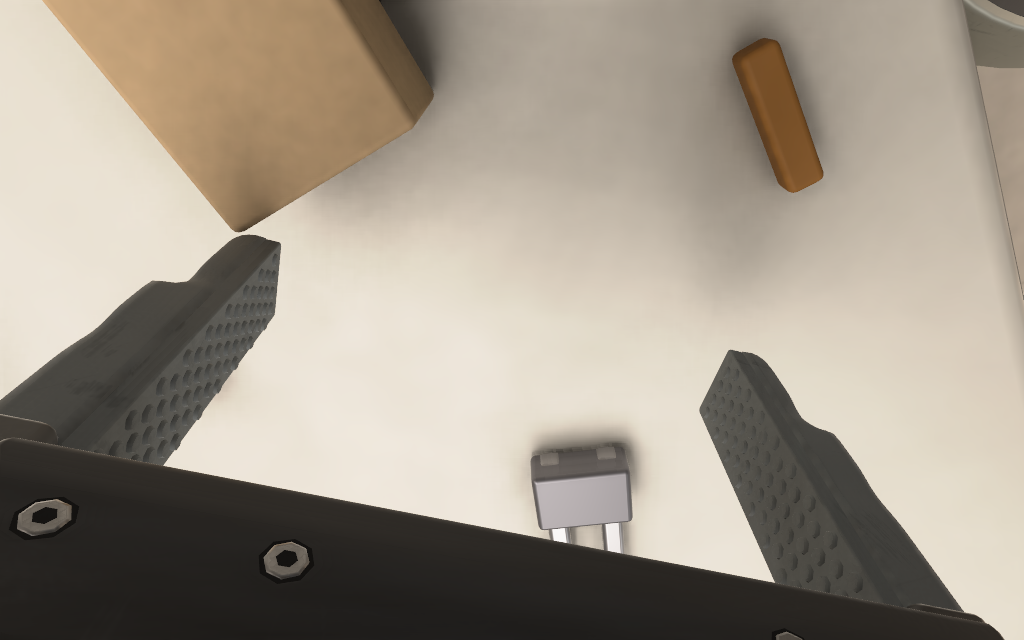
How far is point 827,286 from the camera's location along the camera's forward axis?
0.625 feet

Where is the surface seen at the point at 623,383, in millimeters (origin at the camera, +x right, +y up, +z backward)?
(38, -21, -207)

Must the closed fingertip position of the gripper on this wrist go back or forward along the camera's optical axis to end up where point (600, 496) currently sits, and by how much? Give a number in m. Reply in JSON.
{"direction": "forward", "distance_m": 0.060}

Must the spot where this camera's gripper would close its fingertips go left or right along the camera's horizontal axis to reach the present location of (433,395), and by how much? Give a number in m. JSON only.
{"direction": "left", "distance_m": 0.025}

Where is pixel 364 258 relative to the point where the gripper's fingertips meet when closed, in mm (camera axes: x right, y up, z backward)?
(-43, 21, -33)

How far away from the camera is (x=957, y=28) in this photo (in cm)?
15.8

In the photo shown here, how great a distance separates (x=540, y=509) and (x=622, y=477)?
0.031m

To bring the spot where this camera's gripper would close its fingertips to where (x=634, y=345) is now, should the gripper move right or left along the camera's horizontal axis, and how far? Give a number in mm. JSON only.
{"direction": "right", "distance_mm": 42}

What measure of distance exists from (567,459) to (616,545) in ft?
0.146

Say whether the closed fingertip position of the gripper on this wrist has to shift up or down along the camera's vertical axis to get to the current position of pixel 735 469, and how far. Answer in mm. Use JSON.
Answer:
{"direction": "down", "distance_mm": 31}

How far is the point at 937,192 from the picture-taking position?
0.176 metres

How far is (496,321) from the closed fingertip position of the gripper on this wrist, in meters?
0.043

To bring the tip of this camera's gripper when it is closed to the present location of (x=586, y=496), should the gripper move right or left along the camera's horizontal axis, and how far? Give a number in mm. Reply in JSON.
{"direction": "right", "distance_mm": 27}

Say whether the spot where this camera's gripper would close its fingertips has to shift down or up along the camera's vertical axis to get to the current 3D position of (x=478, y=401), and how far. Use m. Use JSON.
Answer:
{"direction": "down", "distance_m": 0.025}

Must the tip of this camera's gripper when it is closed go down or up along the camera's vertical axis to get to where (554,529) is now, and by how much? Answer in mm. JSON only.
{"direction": "down", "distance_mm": 75}

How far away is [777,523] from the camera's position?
11.8 cm

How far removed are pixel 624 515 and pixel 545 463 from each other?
34 mm

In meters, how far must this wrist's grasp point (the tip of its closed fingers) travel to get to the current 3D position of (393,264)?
0.052

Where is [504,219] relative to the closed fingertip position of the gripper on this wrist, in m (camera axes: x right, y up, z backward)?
(0.000, 0.032, -0.027)

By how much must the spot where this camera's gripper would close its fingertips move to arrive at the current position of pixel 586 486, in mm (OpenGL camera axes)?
(27, -54, -58)
